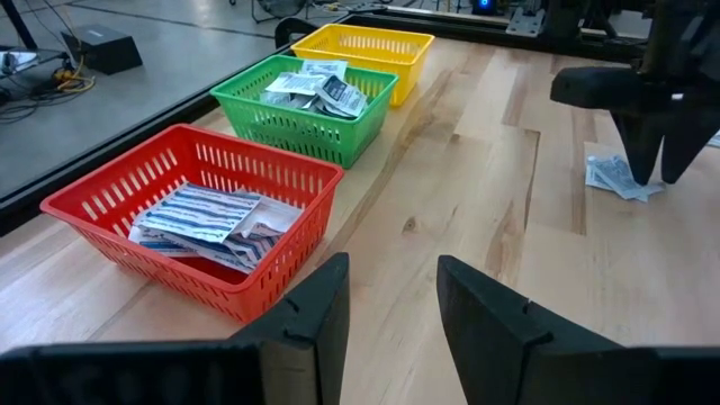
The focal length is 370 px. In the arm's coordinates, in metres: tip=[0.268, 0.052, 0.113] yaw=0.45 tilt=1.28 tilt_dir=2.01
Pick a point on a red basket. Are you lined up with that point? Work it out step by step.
Red basket: pixel (281, 264)
Spot straight below the gripper: below the image
Offset right in the image ≈ -0.056 m
Offset up in the image ≈ 0.076 m
Image right, in the arm's axes = (cos(yaw), sin(yaw)) = (cos(0.45), sin(0.45)) = (0.900, 0.435)
Image up, in the arm's axes = (-sin(yaw), cos(yaw)) = (-0.435, 0.900)
Move = offset right · image right + offset up · image up = -0.056 · (0.900, 0.435) + 0.076 · (-0.435, 0.900) = (-0.083, 0.044) m
Goal = tip + move = (0.268, 0.052) + (-0.083, 0.044) = (0.185, 0.096) m
Length of the move = √((-0.083)² + 0.044²) = 0.094 m
Lined up (within 0.02 m)? 0.094 ≥ 0.02, so no
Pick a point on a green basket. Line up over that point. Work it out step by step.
Green basket: pixel (286, 128)
Spot straight below the gripper: below the image
Offset right in the image ≈ -0.078 m
Offset up in the image ≈ 0.227 m
Image right, in the arm's axes = (cos(yaw), sin(yaw)) = (cos(0.45), sin(0.45)) = (0.900, 0.435)
Image up, in the arm's axes = (-sin(yaw), cos(yaw)) = (-0.435, 0.900)
Move = offset right · image right + offset up · image up = -0.078 · (0.900, 0.435) + 0.227 · (-0.435, 0.900) = (-0.169, 0.170) m
Goal = tip + move = (0.268, 0.052) + (-0.169, 0.170) = (0.099, 0.222) m
Length of the move = √((-0.169)² + 0.170²) = 0.240 m
Lined up before the move (within 0.02 m)? 0.240 ≥ 0.02, so no
